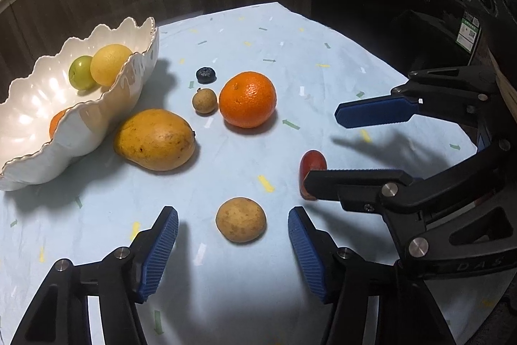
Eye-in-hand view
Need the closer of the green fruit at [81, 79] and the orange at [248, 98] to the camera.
orange
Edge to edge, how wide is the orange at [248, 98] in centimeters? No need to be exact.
4
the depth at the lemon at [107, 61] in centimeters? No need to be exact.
20
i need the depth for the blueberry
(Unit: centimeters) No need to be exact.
23
